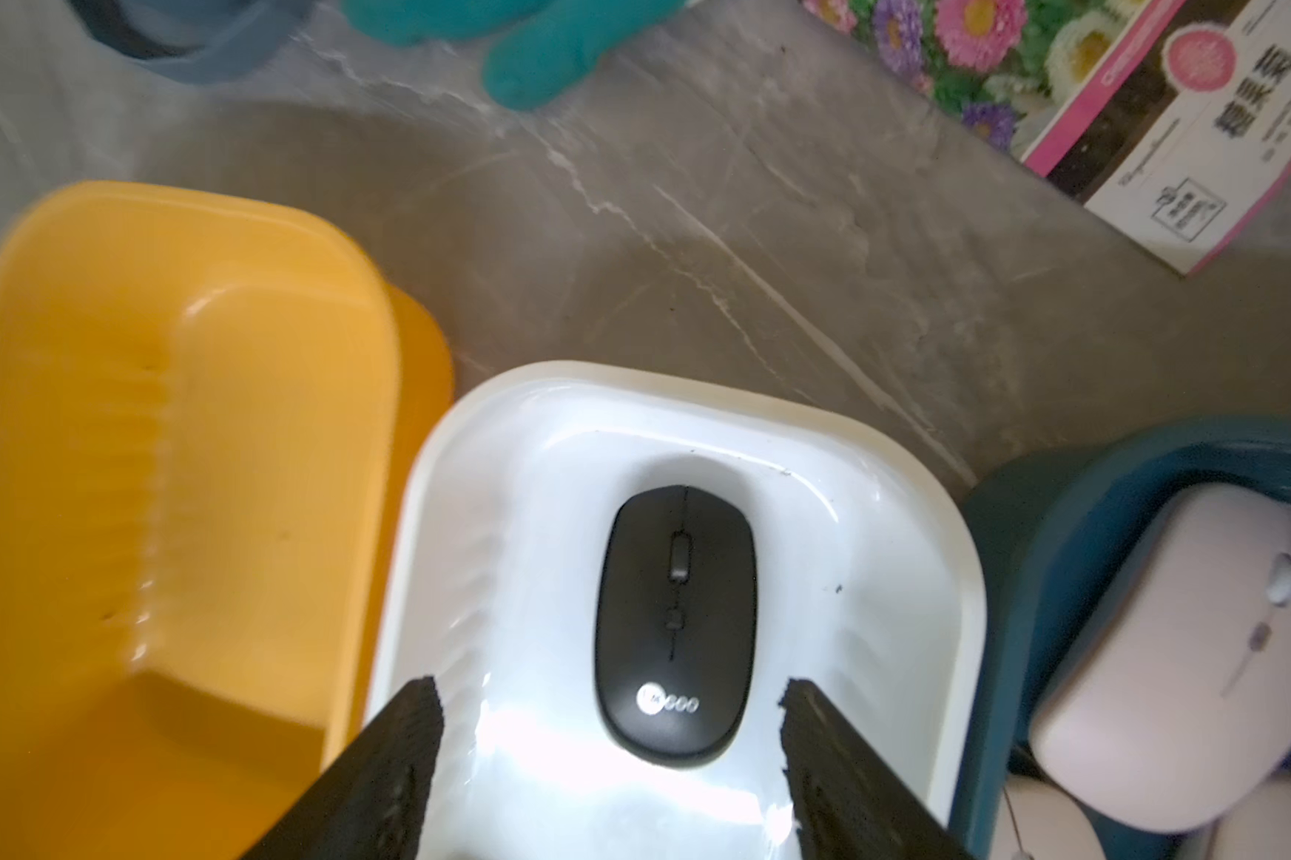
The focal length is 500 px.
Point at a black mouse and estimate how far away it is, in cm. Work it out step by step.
Position in the image: (675, 631)
Opposite edges: (597, 618), (755, 632)
Size in the image = sqrt((755 - 597)**2 + (632 - 618)**2) = 159 px
Real size ~ 5.0 cm
Distance from the camera = focal length * real size / size in the image = 500 * 5.0 / 159 = 15.7 cm
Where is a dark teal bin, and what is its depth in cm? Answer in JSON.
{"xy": [1059, 514], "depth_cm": 12.0}
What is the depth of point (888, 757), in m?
0.147
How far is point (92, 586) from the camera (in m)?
0.226
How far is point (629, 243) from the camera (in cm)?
19.9
